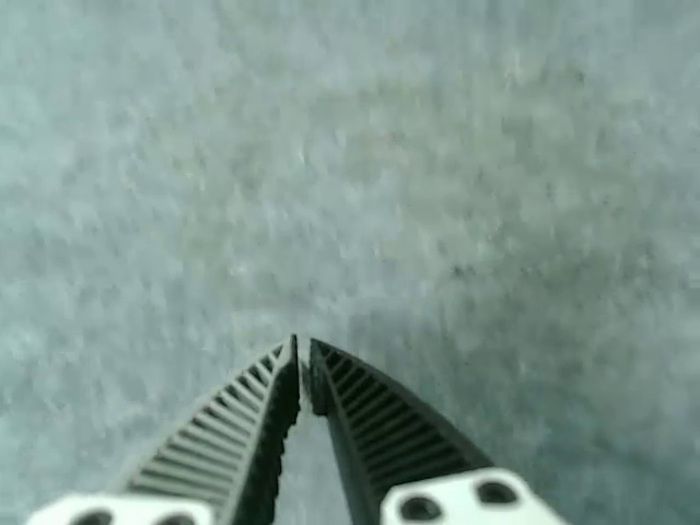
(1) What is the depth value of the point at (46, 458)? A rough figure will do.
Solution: 17 cm.
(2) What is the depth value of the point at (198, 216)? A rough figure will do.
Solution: 19 cm.
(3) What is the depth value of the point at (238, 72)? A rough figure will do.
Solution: 20 cm.
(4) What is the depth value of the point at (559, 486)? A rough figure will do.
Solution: 15 cm.
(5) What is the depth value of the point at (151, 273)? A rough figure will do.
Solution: 18 cm.
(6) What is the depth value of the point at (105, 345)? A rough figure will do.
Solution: 18 cm.
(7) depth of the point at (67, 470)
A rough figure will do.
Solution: Depth: 17 cm.
